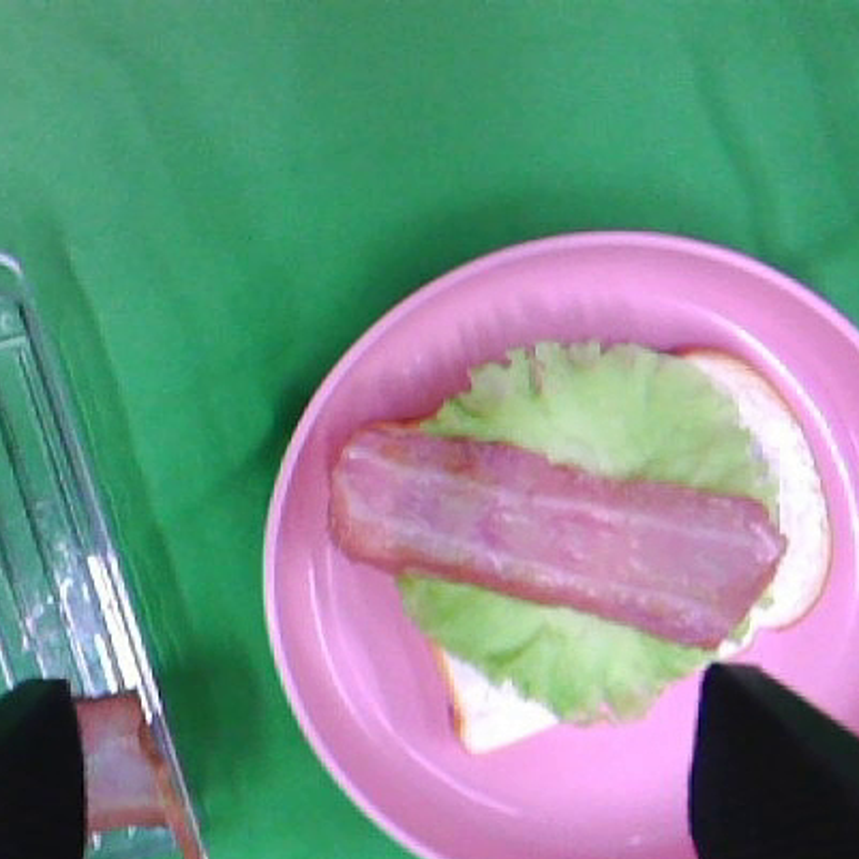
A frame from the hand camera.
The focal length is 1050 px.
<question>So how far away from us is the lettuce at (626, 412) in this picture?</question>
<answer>Estimated at 321 mm.</answer>
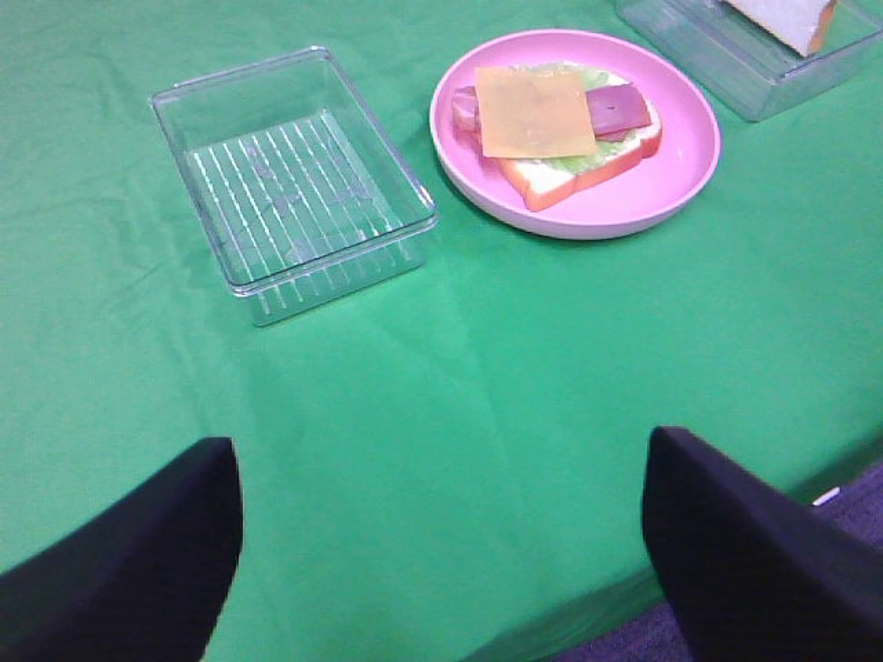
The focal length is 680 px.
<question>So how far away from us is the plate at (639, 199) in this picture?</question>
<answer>Estimated at 493 mm.</answer>
